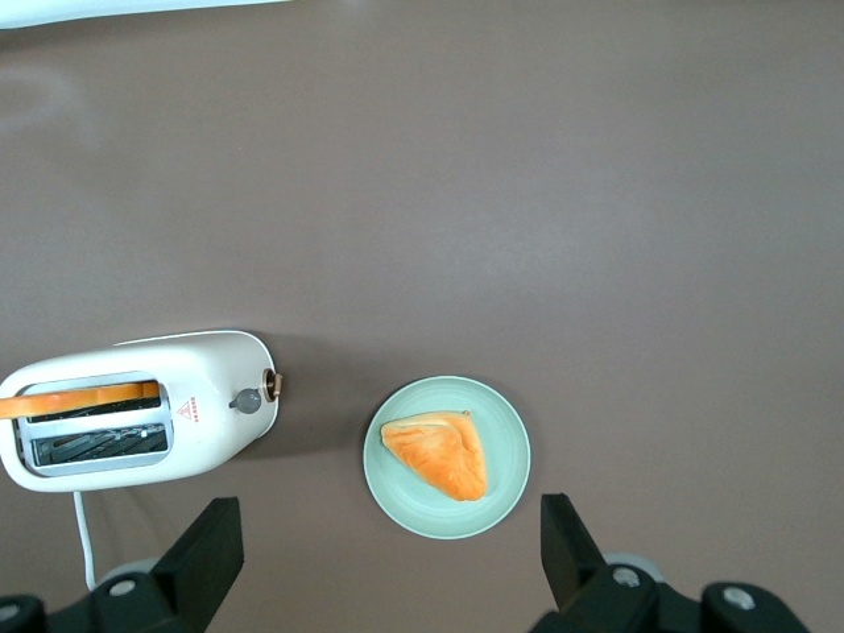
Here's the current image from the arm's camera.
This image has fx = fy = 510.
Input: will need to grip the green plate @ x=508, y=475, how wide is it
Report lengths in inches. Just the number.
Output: 8.0
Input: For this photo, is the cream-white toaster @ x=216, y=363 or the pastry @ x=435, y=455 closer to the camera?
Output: cream-white toaster
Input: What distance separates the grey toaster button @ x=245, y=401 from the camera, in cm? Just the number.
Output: 48.2
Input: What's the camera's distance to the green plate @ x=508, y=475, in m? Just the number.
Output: 0.620
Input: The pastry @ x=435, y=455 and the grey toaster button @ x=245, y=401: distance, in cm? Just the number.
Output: 22.2
